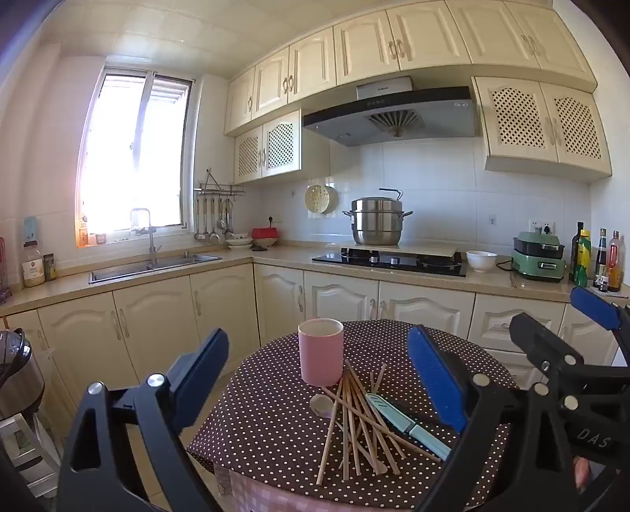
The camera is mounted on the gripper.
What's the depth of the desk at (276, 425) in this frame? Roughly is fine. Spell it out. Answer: three hundred nine millimetres
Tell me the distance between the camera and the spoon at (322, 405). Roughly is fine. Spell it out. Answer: three hundred forty-six millimetres
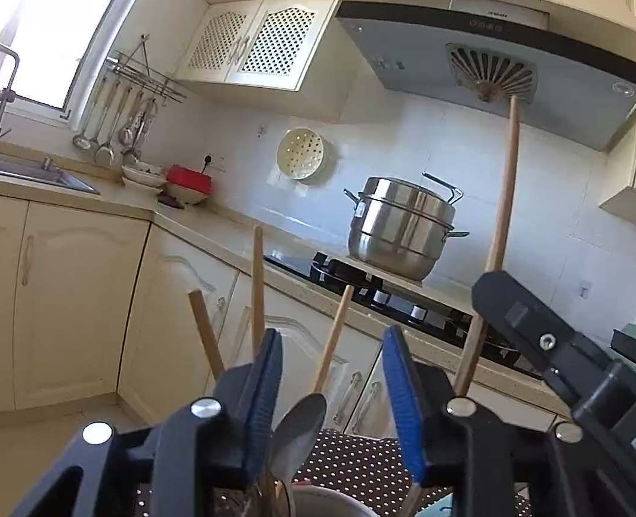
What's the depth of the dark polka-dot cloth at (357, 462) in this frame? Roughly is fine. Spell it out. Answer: three hundred eighty-three millimetres
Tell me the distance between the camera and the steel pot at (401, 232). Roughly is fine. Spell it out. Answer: nine hundred seventy-seven millimetres
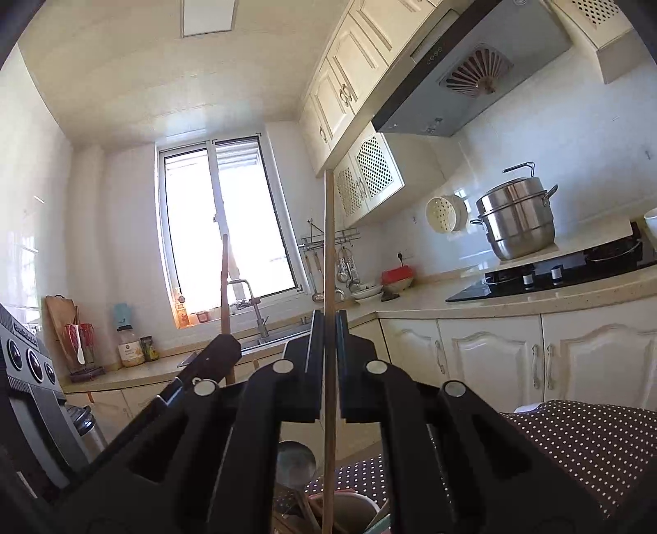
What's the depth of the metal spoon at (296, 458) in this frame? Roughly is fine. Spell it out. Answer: one hundred forty-two millimetres
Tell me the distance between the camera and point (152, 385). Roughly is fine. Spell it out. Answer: seven hundred ninety millimetres
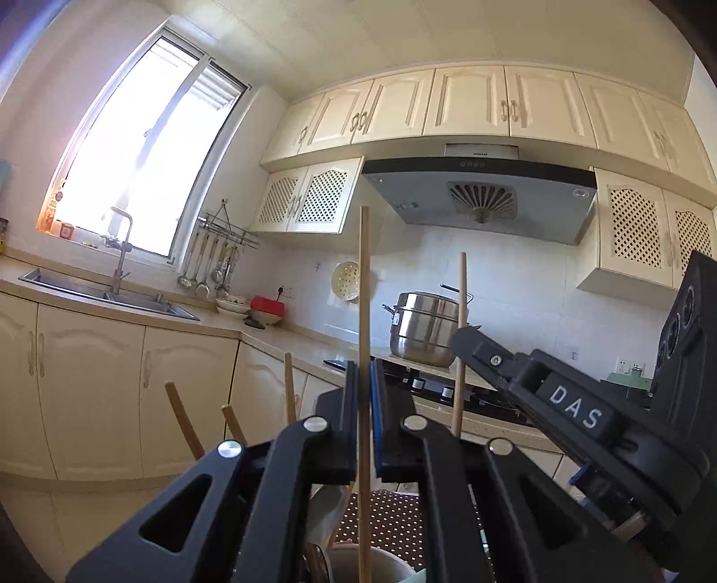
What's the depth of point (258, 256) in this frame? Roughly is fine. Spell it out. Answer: one thousand seven hundred sixty-six millimetres
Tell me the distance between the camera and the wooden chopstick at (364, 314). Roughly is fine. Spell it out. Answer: one hundred fifty-one millimetres
